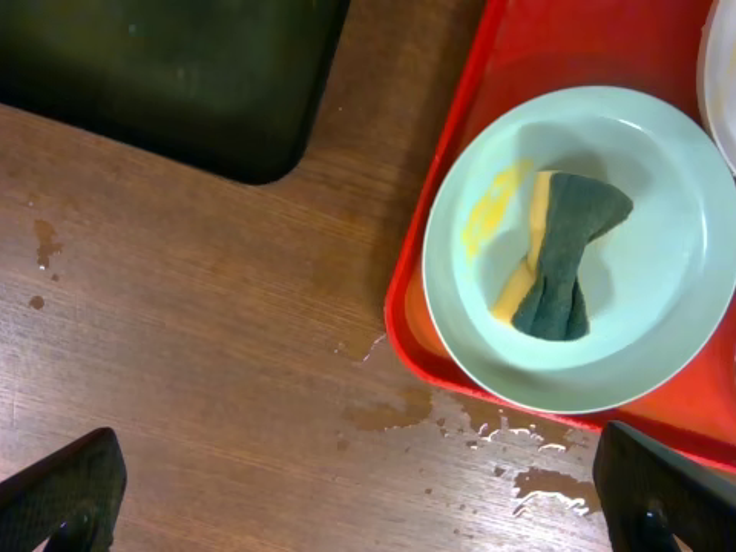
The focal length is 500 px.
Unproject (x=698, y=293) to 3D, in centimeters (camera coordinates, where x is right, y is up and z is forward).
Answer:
(20.4, -1.1, 30.6)

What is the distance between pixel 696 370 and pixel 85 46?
0.413m

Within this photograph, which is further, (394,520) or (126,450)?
(394,520)

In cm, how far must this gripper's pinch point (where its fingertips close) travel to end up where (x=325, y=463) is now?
23.9

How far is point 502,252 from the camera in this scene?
0.300 m

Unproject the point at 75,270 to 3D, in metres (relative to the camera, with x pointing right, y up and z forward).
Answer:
(-0.169, 0.003, 0.284)

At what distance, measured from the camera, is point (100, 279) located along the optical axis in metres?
0.286

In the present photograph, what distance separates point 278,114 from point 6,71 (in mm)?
145

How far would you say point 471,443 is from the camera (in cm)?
32.3

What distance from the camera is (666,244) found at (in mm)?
306

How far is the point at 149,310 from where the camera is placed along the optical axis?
0.957 feet

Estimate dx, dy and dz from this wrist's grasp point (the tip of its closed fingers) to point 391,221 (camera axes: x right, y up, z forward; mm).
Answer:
(16, 66, 199)

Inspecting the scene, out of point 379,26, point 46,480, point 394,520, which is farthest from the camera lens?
point 394,520

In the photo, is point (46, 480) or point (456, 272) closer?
point (46, 480)

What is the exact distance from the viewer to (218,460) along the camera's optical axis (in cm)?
31.1

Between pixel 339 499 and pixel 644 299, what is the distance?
232 mm

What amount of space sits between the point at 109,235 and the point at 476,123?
0.220 meters

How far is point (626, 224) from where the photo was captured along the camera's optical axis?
302 mm

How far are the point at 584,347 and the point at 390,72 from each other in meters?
0.205

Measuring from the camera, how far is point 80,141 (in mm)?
273

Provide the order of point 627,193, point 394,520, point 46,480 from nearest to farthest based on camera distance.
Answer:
point 46,480 < point 627,193 < point 394,520

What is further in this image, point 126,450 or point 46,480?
point 126,450

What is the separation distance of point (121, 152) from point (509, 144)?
21.9cm

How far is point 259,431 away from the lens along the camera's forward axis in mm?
310

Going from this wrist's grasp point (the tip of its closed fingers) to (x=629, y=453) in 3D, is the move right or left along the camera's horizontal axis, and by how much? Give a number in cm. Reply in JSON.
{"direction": "right", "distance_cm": 4.6}

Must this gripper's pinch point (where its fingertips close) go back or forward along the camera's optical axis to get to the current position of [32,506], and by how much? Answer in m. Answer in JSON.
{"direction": "back", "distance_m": 0.026}

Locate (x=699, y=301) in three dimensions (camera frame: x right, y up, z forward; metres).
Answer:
(0.204, -0.015, 0.305)
